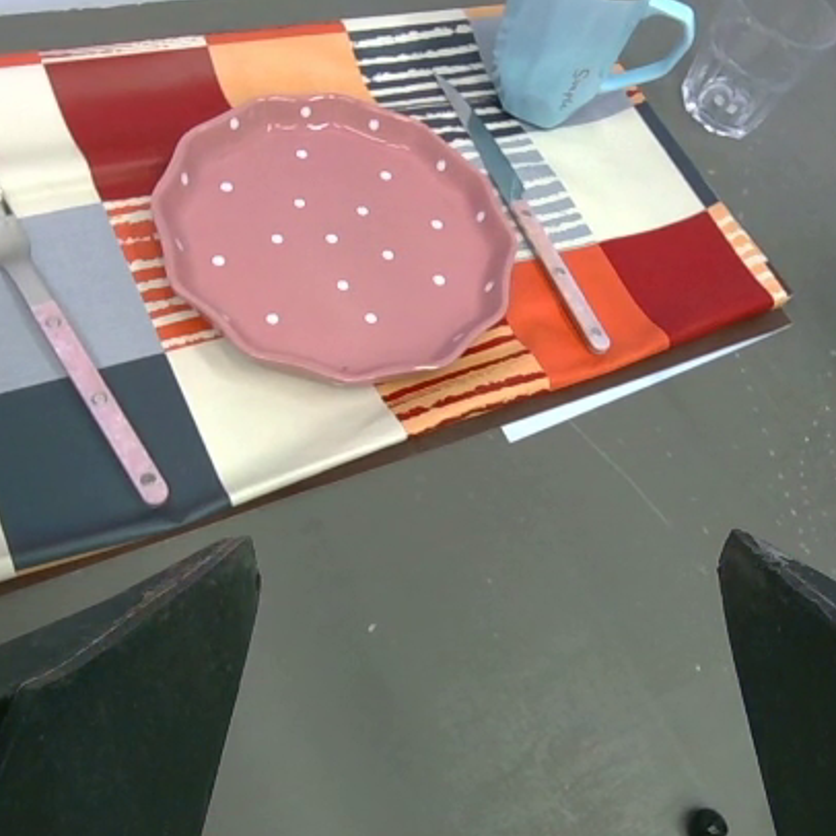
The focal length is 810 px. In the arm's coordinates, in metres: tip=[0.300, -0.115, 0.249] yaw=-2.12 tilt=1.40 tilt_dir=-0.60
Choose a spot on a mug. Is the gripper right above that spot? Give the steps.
Mug: pixel (573, 15)
Going straight down, the gripper lands at: (344, 758)
Offset right in the image ≈ 0.085 m
Offset up in the image ≈ 0.396 m
Image right, in the arm's axes = (cos(yaw), sin(yaw)) = (cos(-2.12), sin(-2.12)) = (-0.522, -0.853)
Image up, in the arm's axes = (-sin(yaw), cos(yaw)) = (0.853, -0.522)
Move = offset right × image right + offset up × image up = 0.085 × (-0.522, -0.853) + 0.396 × (0.853, -0.522) = (0.293, -0.279) m
New position = tip + move = (0.300, -0.115) + (0.293, -0.279) = (0.593, -0.394) m
Distance to move = √(0.293² + (-0.279)²) = 0.405 m
Lined up (within 0.02 m)? 0.405 ≥ 0.02, so no
